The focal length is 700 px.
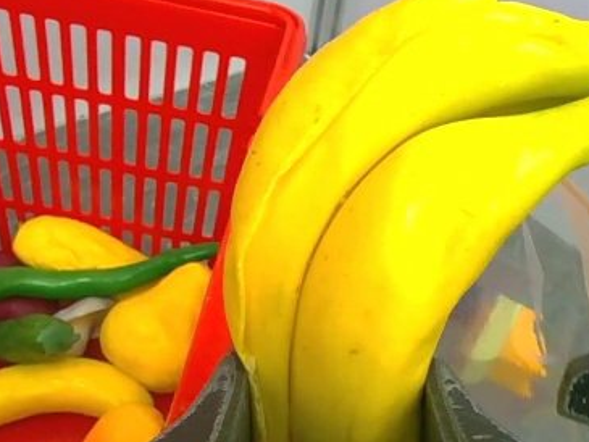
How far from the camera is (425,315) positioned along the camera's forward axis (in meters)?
0.109

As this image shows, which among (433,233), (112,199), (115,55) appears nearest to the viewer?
(433,233)

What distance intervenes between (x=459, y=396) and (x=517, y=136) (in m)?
0.045

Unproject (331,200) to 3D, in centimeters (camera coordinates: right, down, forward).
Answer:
(0.6, -0.3, 11.6)

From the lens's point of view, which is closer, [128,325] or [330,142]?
[330,142]

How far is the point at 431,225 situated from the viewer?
0.109m

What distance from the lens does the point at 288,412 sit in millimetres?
121

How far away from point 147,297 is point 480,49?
377mm

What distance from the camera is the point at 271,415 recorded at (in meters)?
0.123

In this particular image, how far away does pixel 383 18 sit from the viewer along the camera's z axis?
119mm

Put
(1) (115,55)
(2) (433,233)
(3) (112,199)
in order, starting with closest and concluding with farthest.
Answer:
(2) (433,233)
(1) (115,55)
(3) (112,199)

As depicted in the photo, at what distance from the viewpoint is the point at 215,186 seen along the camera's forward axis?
0.482 metres

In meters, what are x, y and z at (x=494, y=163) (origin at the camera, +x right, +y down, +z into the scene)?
(0.032, -0.009, 0.110)

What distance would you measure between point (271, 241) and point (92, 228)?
41.2 cm

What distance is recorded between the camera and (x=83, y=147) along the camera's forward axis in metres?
0.652

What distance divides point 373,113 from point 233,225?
0.103 feet

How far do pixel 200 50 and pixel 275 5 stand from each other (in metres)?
0.052

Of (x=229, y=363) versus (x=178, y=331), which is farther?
(x=178, y=331)

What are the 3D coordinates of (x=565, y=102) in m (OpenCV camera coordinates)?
(0.046, -0.020, 0.117)

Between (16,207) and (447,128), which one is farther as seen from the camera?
(16,207)

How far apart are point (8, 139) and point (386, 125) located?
0.427m

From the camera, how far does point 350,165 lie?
115 millimetres

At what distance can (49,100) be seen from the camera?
0.466m
